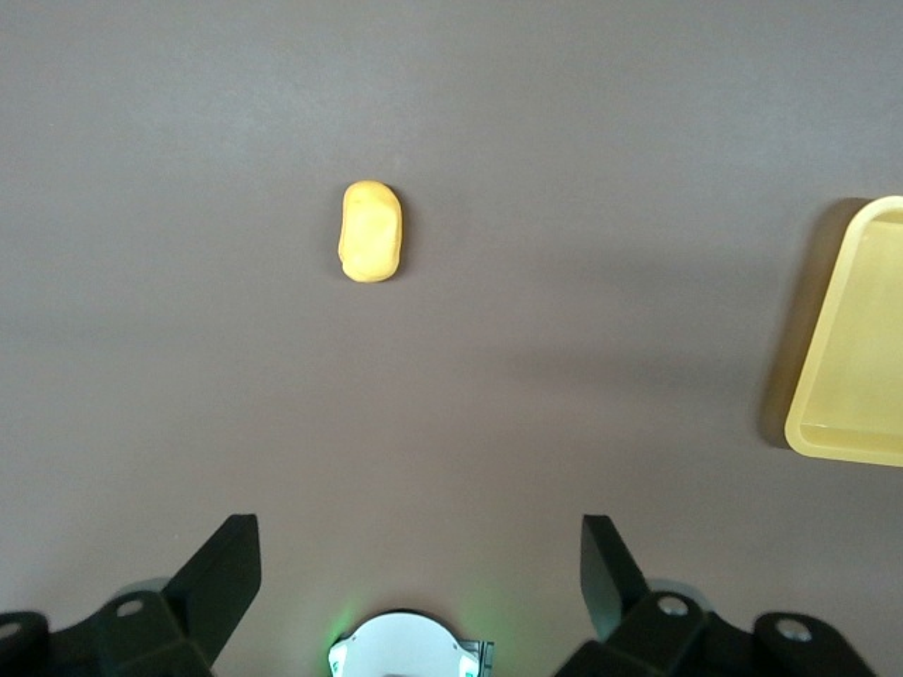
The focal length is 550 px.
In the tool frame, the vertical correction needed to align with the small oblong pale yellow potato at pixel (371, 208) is 6 in up.
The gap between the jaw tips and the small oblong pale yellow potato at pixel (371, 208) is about 15 in.
